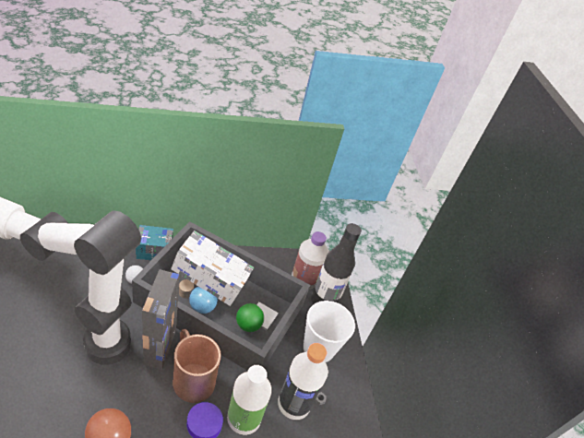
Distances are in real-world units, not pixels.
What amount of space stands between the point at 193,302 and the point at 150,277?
10.5cm

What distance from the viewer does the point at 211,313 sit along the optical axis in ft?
3.49

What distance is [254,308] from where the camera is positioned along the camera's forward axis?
102.3cm

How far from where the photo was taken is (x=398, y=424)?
4.437ft

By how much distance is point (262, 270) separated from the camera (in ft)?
3.61

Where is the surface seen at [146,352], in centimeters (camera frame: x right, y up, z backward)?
(-26.5, -24.4, -92.3)

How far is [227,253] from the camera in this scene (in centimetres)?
102.1

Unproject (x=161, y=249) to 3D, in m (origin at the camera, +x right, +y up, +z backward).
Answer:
(-0.282, -0.066, -1.104)

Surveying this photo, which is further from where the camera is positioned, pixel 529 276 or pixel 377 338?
pixel 377 338

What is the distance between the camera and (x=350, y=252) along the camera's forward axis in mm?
1014

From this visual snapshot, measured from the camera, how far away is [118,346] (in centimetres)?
93.6

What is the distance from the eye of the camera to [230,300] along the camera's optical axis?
1020 mm

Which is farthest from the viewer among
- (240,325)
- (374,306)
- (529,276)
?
(374,306)

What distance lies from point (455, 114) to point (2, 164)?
78.35 inches

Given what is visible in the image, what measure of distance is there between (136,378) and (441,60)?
231.6cm

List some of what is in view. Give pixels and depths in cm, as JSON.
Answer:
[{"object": "cylinder", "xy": [204, 421], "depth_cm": 88.7}, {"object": "mug", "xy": [196, 361], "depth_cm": 97.1}, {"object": "box", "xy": [160, 318], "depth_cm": 83.8}, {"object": "bottle", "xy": [303, 382], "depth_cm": 85.2}]

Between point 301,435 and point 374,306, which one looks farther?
point 374,306

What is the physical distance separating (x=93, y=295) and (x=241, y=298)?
1.194 ft
